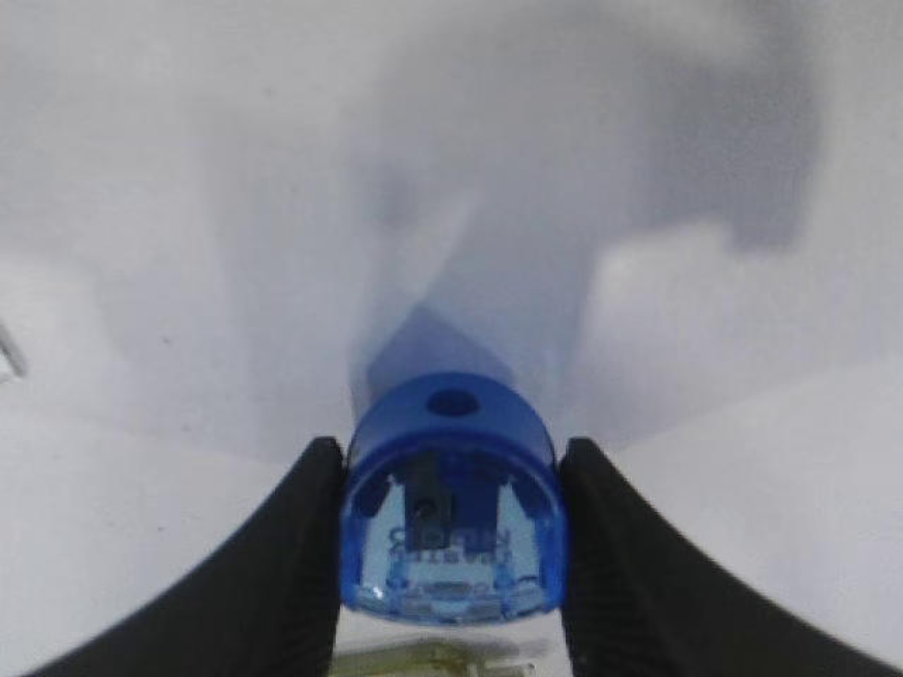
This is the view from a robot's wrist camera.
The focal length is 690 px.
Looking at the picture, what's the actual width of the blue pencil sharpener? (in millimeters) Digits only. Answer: 31
